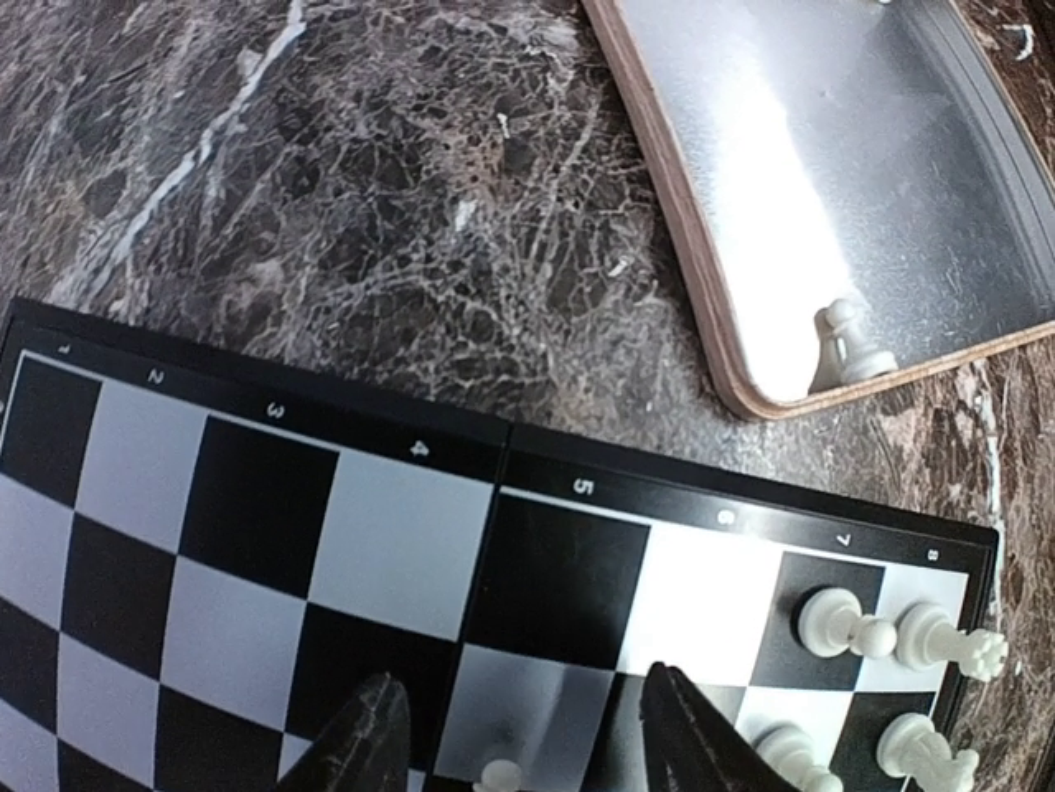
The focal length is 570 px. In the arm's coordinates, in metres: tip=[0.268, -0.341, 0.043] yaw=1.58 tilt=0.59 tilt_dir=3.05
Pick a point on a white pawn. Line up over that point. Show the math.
White pawn: pixel (833, 626)
Where the gripper would land: (522, 676)
Error right in the picture ~ 0.066 m
Error up in the picture ~ 0.005 m
Picture right, in the arm's axes = (cos(yaw), sin(yaw)) = (cos(1.58), sin(1.58)) = (-0.009, 1.000)
Picture up, in the arm's axes = (-sin(yaw), cos(yaw)) = (-1.000, -0.009)
Move = error right * picture right + error up * picture up = 0.066 * (-0.009, 1.000) + 0.005 * (-1.000, -0.009) = (-0.006, 0.066) m
Goal = tip + move = (0.268, -0.341) + (-0.006, 0.066) = (0.262, -0.275) m
Length of the move = sqrt((-0.006)**2 + 0.066**2) = 0.066 m
Lined up before the move (within 0.02 m)? 0.066 >= 0.02, so no
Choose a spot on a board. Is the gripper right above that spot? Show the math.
Board: pixel (239, 537)
Where the gripper would land: (522, 676)
Error right in the picture ~ -0.059 m
Error up in the picture ~ 0.028 m
Picture right, in the arm's axes = (cos(yaw), sin(yaw)) = (cos(1.58), sin(1.58)) = (-0.009, 1.000)
Picture up, in the arm's axes = (-sin(yaw), cos(yaw)) = (-1.000, -0.009)
Move = error right * picture right + error up * picture up = -0.059 * (-0.009, 1.000) + 0.028 * (-1.000, -0.009) = (-0.027, -0.059) m
Goal = tip + move = (0.268, -0.341) + (-0.027, -0.059) = (0.241, -0.400) m
Length of the move = sqrt((-0.027)**2 + (-0.059)**2) = 0.065 m
Lined up (within 0.02 m)? 0.065 >= 0.02, so no
